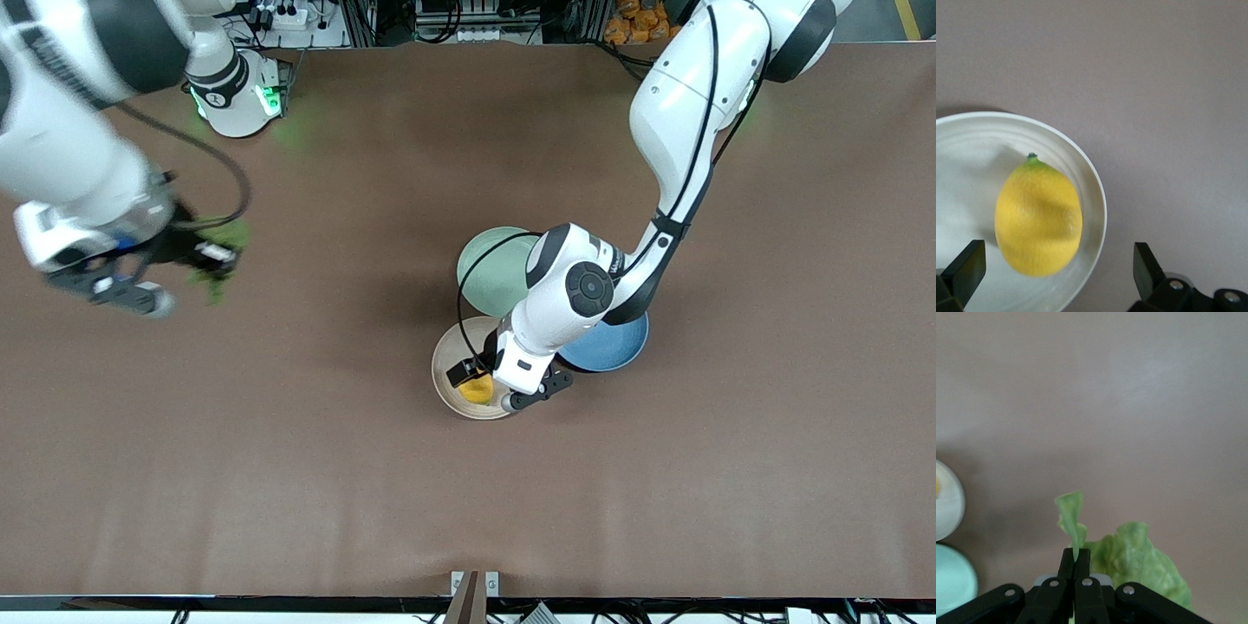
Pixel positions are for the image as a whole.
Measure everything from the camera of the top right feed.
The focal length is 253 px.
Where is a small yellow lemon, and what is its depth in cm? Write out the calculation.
Position in the image: (1038, 218)
Endpoints: (1008, 263), (1068, 178)
Size in the image = sqrt((1068 - 1008)^2 + (263 - 178)^2) = 104 px
Actual size: about 7.0 cm
Depth = focal length * actual size / size in the image = 253 * 7.0 / 104 = 17.0 cm
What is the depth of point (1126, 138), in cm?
24.3
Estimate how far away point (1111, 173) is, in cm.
24.5
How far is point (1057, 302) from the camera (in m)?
0.23
